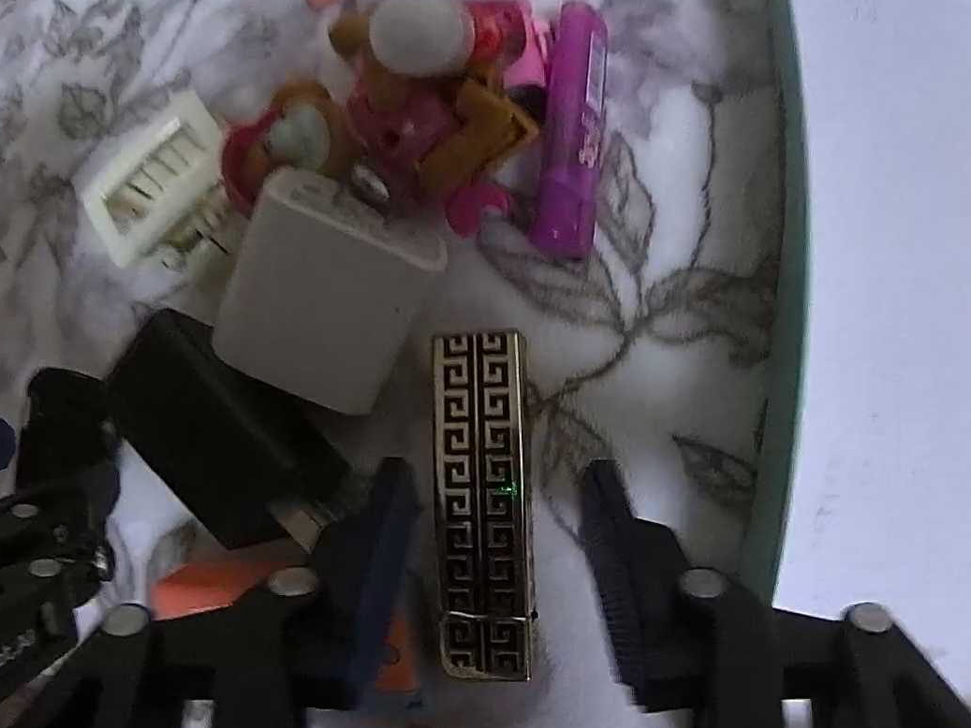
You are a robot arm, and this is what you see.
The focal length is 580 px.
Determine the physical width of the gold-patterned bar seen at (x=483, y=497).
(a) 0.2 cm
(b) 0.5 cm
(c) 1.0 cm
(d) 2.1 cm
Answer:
(d) 2.1 cm
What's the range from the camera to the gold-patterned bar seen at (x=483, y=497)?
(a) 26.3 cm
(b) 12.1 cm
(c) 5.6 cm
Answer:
(b) 12.1 cm
